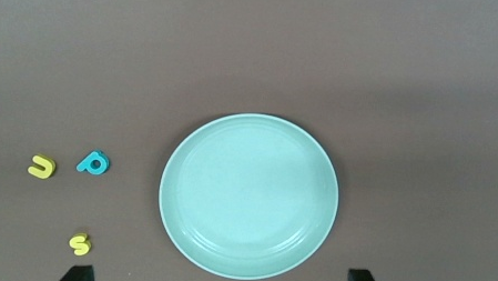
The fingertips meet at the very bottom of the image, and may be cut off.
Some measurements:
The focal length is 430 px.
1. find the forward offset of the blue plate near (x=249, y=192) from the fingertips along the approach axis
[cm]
32.6
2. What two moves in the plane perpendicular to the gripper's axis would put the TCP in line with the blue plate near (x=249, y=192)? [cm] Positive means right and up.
0.9, -6.0
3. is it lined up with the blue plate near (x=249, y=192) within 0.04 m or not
nope
